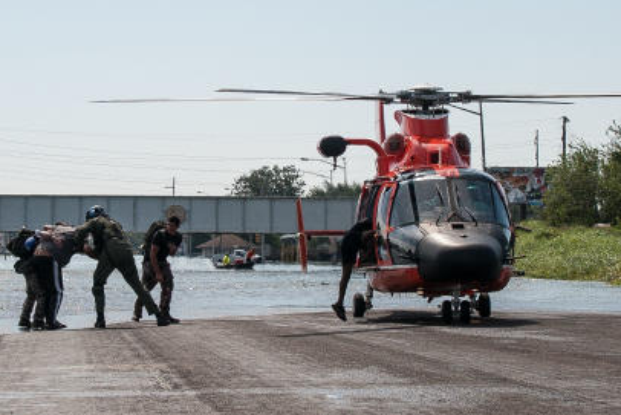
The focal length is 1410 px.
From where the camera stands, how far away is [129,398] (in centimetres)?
971

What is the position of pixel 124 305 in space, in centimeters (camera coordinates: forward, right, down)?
(3673, -486, 256)

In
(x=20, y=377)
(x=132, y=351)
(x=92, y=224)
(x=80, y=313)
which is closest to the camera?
(x=20, y=377)

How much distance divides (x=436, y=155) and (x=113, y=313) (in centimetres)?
986

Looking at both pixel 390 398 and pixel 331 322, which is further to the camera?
pixel 331 322

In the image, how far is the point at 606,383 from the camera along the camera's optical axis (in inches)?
427

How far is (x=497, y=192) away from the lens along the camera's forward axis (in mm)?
22978

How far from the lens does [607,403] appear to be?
938 centimetres

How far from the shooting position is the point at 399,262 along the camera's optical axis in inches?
886

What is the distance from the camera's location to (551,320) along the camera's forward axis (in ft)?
72.5

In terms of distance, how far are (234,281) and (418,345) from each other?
53.5 m

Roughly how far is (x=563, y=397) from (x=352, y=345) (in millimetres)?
6323

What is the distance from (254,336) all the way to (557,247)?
49.7 meters

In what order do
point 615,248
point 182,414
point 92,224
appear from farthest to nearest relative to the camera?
point 615,248 > point 92,224 > point 182,414

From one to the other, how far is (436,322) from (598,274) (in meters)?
35.5

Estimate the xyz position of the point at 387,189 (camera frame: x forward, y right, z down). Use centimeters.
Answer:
(2369, 128, -31)

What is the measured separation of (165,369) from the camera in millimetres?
12304

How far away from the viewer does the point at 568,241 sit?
6625cm

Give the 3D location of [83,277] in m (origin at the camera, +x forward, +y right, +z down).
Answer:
(69.08, -11.20, 3.47)

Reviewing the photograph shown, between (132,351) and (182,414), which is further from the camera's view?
(132,351)

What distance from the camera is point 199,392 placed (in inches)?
399

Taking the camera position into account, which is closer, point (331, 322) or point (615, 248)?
point (331, 322)

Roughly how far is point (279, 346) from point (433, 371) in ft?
12.7
